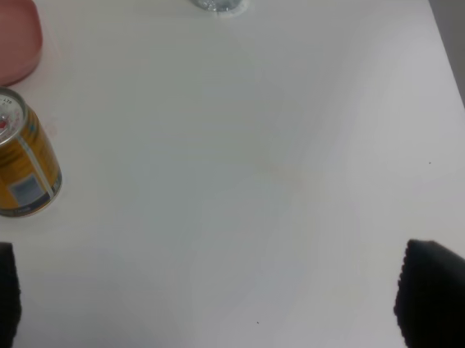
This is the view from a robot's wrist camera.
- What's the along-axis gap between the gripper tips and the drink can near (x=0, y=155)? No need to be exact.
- 0.21 metres
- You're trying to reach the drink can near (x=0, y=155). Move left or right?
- left
